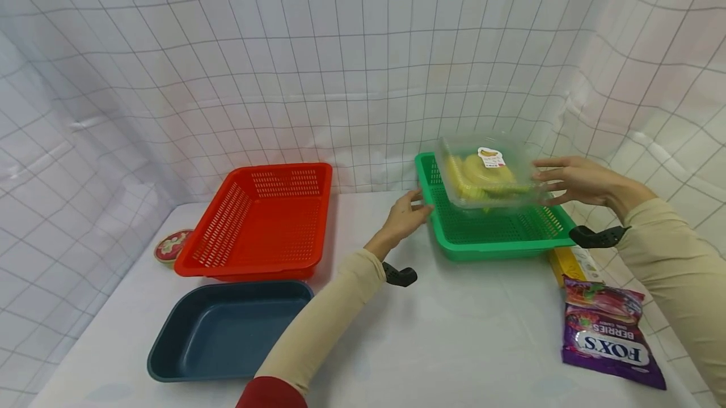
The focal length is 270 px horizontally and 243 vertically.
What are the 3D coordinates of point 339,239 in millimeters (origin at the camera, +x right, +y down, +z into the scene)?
(-84, 93, 647)

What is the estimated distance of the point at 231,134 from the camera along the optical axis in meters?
0.633

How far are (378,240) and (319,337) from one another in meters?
0.168

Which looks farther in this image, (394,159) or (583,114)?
(394,159)

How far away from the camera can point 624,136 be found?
454 mm

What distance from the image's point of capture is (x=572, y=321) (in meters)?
0.456

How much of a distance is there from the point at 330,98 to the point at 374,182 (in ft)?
0.889

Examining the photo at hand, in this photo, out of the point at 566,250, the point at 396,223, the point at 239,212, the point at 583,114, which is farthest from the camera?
the point at 239,212

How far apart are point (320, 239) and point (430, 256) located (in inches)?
9.59

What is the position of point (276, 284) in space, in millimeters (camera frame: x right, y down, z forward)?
(-199, 181, 550)

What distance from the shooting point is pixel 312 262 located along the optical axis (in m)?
0.471

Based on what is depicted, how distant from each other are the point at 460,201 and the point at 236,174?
54.9 centimetres

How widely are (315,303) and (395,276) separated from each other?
12.6cm

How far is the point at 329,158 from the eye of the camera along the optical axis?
2.295ft

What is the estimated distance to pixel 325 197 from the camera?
61.1 centimetres

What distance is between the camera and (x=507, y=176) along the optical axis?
1.776ft

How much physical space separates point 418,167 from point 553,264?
1.222 feet

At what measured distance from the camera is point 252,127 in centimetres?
62.7

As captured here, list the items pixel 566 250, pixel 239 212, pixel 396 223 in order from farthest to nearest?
pixel 239 212 > pixel 566 250 > pixel 396 223

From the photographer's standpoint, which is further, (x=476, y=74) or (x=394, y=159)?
(x=394, y=159)

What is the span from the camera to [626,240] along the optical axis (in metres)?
0.341

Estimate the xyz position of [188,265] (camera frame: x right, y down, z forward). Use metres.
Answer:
(-0.335, 0.121, 0.489)
